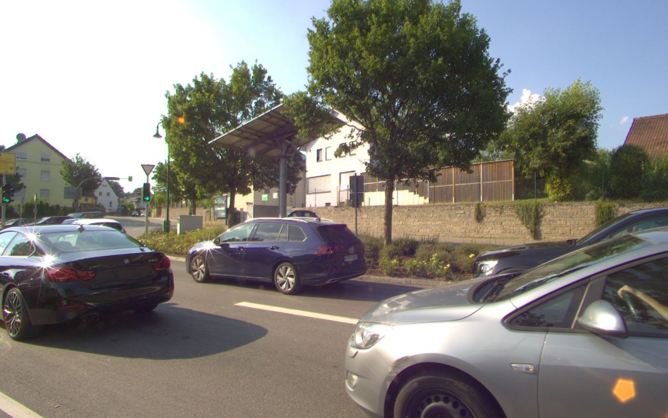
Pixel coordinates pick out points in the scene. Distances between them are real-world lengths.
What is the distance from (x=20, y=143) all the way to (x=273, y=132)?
62.4 m

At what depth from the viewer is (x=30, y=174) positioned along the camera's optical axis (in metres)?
59.1

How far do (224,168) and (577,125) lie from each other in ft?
57.9

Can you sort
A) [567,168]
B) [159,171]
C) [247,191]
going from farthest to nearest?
[159,171], [567,168], [247,191]

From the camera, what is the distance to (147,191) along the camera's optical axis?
969 inches

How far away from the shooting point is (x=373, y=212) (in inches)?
1178

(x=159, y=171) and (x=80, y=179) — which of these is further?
(x=80, y=179)

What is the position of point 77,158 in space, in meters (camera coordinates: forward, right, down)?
(55.10, -35.89, -6.78)

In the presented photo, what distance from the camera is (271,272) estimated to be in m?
7.81

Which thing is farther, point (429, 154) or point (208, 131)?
point (208, 131)

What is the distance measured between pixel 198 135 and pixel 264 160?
3159 mm

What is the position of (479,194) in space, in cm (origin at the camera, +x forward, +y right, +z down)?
(2573, 966, -94)

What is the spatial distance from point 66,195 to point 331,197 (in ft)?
115

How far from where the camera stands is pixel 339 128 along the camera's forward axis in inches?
457

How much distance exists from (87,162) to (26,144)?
13268mm

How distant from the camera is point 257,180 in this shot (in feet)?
60.0

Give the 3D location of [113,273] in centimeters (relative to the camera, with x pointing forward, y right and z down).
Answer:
(507, -285, 79)

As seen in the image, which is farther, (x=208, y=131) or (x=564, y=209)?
(x=564, y=209)

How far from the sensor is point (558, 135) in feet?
71.3

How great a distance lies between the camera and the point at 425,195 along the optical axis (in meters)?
29.9

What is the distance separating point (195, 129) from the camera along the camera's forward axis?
56.8 ft

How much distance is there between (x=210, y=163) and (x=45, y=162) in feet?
192

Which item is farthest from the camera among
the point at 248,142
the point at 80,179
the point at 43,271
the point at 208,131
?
the point at 80,179
